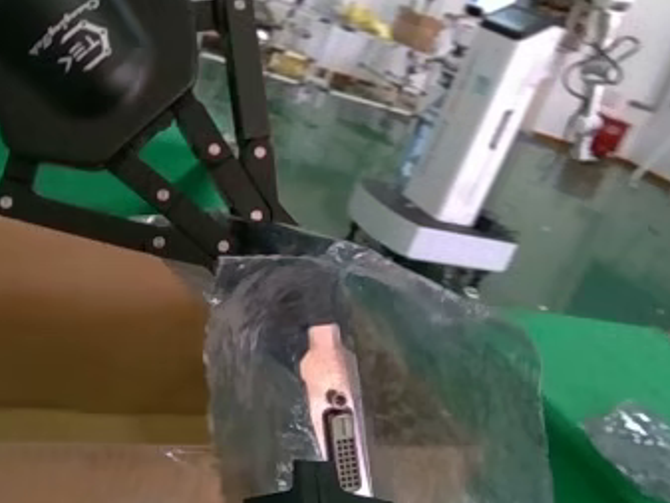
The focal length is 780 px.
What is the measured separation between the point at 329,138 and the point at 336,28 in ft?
3.875

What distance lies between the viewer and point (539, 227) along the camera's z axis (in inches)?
200.05

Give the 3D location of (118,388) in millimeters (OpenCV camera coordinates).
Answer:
(-179, 113, 638)

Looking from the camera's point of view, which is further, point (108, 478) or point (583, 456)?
point (583, 456)

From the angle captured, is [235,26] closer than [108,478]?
Yes

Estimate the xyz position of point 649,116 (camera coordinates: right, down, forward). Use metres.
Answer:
(3.017, -1.314, 7.680)

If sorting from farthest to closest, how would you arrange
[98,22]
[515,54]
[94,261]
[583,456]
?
1. [515,54]
2. [583,456]
3. [94,261]
4. [98,22]

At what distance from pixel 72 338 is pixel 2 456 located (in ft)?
0.861

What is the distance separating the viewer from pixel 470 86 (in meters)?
3.217

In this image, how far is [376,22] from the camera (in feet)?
19.306

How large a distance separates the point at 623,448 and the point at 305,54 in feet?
16.733

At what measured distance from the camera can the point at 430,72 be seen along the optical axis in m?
5.875

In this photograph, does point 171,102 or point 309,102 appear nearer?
point 171,102

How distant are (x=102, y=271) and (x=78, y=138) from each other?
0.347 m

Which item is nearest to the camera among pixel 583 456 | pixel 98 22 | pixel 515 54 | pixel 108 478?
pixel 98 22

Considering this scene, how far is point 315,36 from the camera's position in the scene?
5.765 metres

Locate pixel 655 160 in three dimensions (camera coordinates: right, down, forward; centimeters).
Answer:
(304.5, -88.5, 764.6)

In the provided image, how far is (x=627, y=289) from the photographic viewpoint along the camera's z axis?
4562 mm

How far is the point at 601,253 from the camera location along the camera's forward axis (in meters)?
5.094

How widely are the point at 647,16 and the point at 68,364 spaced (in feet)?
24.606

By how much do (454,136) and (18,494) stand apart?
3.048 m

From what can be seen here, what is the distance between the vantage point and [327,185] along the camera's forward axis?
13.759 feet

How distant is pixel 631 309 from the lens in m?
4.249
